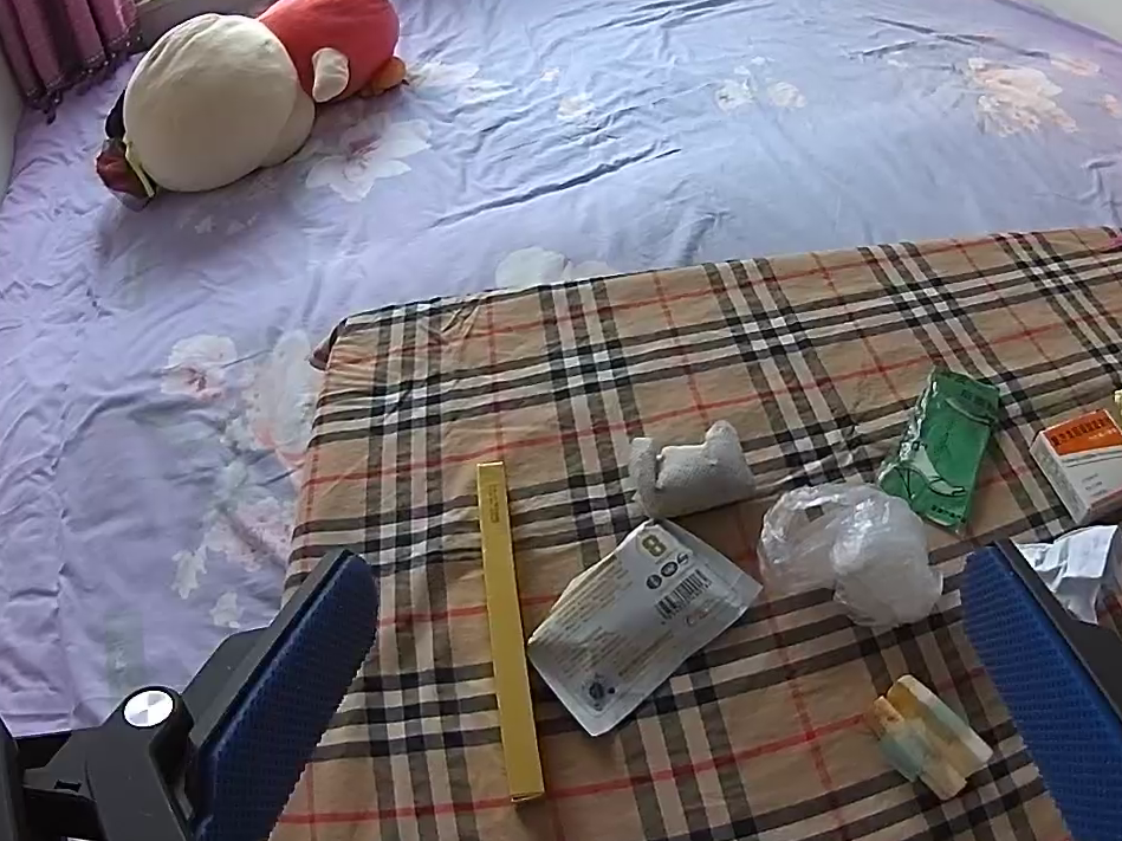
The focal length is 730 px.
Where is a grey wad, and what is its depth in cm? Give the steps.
Position in the image: (688, 472)
Opposite edges: (626, 484), (746, 459)
Size in pixels = sqrt((746 - 626)^2 + (484 - 459)^2) = 123 px
Physical size: about 5.3 cm
Depth = focal length * physical size / size in pixels = 730 * 5.3 / 123 = 31.5 cm
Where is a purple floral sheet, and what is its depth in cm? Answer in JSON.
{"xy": [674, 103], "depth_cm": 103.8}
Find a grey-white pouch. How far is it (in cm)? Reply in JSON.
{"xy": [639, 623], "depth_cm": 27.3}
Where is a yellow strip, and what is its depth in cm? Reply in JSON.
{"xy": [507, 618], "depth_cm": 27.5}
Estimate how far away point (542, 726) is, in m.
0.255
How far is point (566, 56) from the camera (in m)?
1.141
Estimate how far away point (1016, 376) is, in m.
0.372
